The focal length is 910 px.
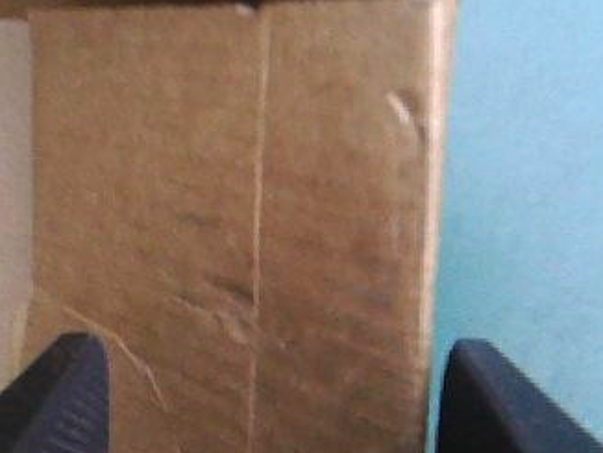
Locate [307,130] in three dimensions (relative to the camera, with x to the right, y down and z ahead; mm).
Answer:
(1, -14, 128)

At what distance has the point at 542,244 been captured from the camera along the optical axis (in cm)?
22.5

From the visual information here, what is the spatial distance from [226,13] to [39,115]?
0.191 ft

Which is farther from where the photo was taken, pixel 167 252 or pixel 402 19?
pixel 167 252

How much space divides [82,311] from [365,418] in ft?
0.225

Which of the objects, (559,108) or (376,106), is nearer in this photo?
(376,106)

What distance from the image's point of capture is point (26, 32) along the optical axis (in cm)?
21.8

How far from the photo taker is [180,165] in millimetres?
148

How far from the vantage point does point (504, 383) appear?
10.6 centimetres

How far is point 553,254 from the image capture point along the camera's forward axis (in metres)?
0.225

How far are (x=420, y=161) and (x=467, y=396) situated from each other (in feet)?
0.095

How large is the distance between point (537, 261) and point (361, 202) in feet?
0.374

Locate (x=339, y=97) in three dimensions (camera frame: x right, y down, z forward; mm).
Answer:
(5, -18, 123)

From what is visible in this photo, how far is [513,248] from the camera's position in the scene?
8.86 inches

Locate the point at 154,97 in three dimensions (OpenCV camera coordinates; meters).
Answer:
(-0.025, -0.022, 0.151)

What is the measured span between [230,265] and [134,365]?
3.4 centimetres

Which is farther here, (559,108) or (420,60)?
(559,108)

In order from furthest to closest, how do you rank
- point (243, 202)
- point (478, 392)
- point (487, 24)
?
1. point (487, 24)
2. point (243, 202)
3. point (478, 392)

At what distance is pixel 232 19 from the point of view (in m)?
0.135

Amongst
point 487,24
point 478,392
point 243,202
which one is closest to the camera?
point 478,392

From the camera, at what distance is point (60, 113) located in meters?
0.172

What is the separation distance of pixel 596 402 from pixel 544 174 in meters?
0.057

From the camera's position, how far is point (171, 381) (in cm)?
15.6
